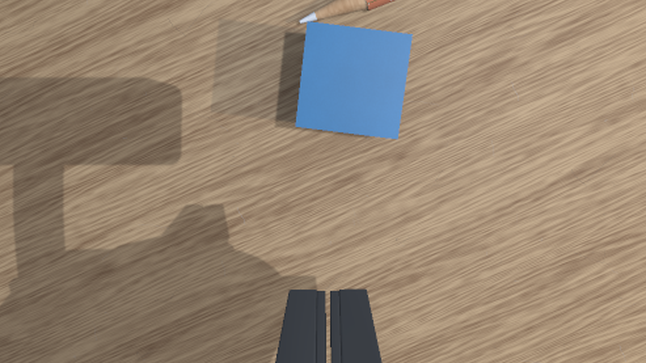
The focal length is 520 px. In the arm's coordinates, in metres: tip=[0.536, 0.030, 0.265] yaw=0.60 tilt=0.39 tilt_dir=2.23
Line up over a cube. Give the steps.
Cube: at (353, 80)
Going straight down, the gripper lands at: (335, 174)
Gap right in the image ≈ 0.010 m
Gap up in the image ≈ 0.053 m
Image right, in the arm's axes = (cos(yaw), sin(yaw)) = (cos(0.60), sin(0.60)) = (0.825, 0.565)
Image up, in the arm's axes = (-sin(yaw), cos(yaw)) = (-0.565, 0.825)
Move = gap right * image right + gap up * image up = 0.010 * (0.825, 0.565) + 0.053 * (-0.565, 0.825) = (-0.022, 0.049) m
Target = tip + move = (0.536, 0.030) + (-0.022, 0.049) = (0.514, 0.079) m
Length of the move = sqrt((-0.022)^2 + 0.049^2) = 0.054 m
Lined up already (within 0.02 m)? 0.054 >= 0.02, so no
